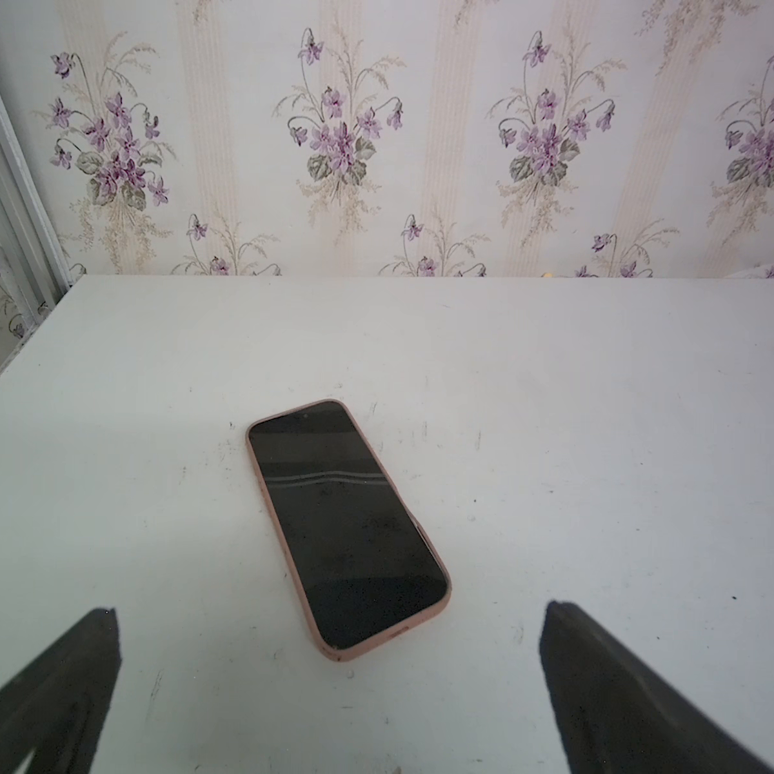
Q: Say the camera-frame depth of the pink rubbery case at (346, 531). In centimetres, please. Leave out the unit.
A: 24.1
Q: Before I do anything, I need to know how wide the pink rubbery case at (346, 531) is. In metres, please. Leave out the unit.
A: 0.072
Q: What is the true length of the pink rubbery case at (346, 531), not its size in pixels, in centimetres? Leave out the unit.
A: 14.7
